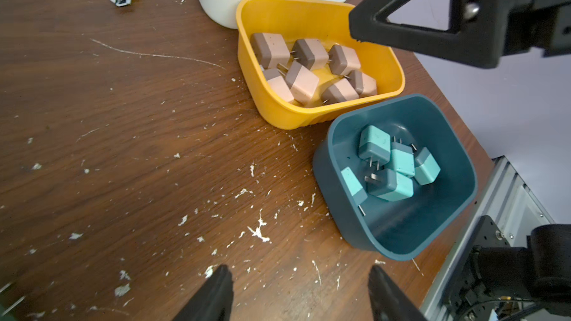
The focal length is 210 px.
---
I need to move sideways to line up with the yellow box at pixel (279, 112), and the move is 0.8 in left.
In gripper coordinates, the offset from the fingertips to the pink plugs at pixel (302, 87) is 0.3 in right, 1.0 in up and 9.3 in forward.
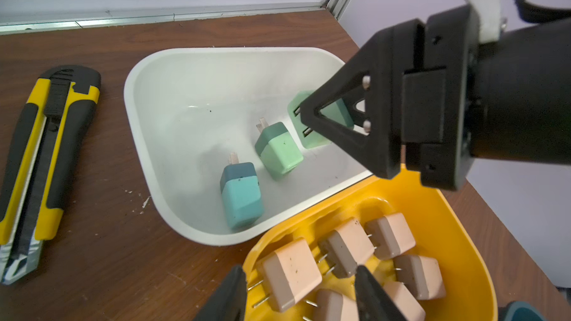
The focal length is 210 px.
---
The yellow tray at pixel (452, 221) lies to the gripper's right.
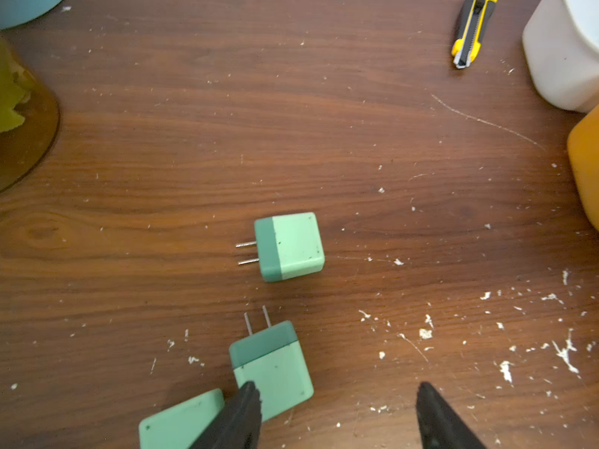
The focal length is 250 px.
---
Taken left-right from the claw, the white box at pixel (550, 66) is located 9.7 in right.
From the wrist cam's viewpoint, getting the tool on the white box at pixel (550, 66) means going up.
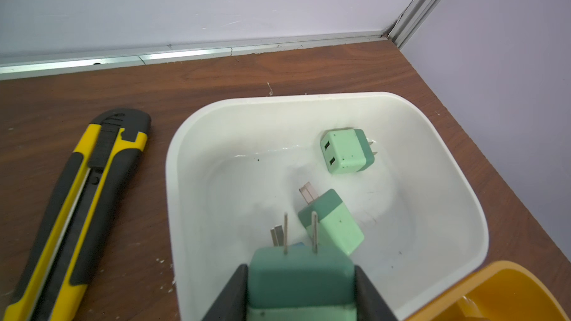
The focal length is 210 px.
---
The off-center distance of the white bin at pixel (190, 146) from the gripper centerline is 2.8 in left.
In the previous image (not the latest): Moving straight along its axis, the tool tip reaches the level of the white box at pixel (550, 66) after 11.0 in.
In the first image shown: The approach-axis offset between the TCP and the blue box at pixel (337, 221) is 5.2 in.
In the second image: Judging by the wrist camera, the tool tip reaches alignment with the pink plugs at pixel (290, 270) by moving down.
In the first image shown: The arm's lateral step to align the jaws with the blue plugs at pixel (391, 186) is 4.7 in right.
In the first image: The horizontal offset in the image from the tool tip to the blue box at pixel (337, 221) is 1.9 in right.
